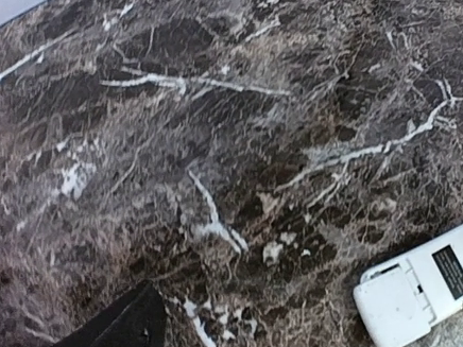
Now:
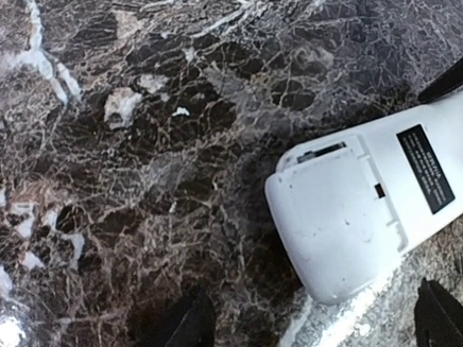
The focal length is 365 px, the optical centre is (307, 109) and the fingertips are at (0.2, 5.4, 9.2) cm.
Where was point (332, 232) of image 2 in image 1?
[389, 314]
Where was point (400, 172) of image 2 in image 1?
[433, 277]
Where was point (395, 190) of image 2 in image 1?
[429, 288]
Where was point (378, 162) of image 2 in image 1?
[418, 273]
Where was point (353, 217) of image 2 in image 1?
[401, 305]
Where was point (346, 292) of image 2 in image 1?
[397, 346]
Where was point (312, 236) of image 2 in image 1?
[378, 317]
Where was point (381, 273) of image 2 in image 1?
[418, 335]
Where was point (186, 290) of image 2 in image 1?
[311, 345]
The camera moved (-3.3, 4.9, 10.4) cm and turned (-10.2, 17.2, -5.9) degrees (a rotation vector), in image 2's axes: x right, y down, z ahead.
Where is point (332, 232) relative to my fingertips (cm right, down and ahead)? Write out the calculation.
Same point in image 1: (389, 314)
Lens distortion: too large to triangulate
Depth by eye ≈ 11.6 cm
Right of the camera = (x - centre x) · depth / focal length = (332 - 307) · 11.6 / 365 = 0.8 cm
Down from the camera = (y - centre y) · depth / focal length = (232 - 109) · 11.6 / 365 = 3.9 cm
From the fingertips = (right, down, depth) - fingertips = (0.8, 3.9, 11.6) - (0.2, 5.4, 9.2) = (0.6, -1.5, 2.4) cm
Between the fingers? no
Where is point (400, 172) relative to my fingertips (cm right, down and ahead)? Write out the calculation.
Same point in image 1: (433, 277)
Lens distortion: too large to triangulate
Depth by eye ≈ 13.9 cm
Right of the camera ≈ 3.7 cm
Down from the camera ≈ 2.5 cm
From the fingertips = (right, down, depth) - fingertips = (3.7, 2.5, 13.9) - (0.2, 5.4, 9.2) = (3.5, -2.9, 4.7) cm
Between the fingers? no
